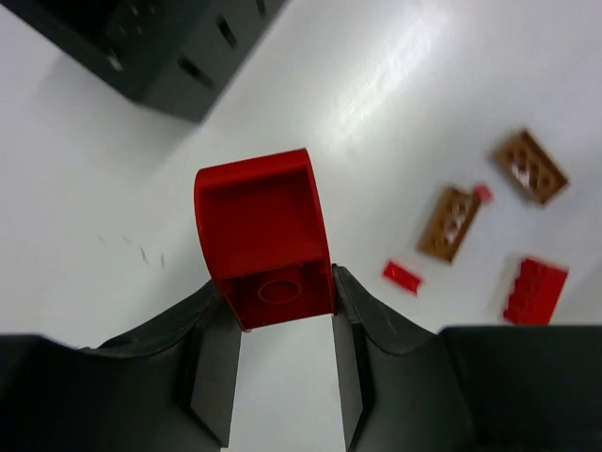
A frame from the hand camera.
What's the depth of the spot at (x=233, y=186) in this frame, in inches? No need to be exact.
Close to 4 in.
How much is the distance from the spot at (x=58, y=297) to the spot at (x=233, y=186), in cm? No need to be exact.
Best guess: 32 cm.
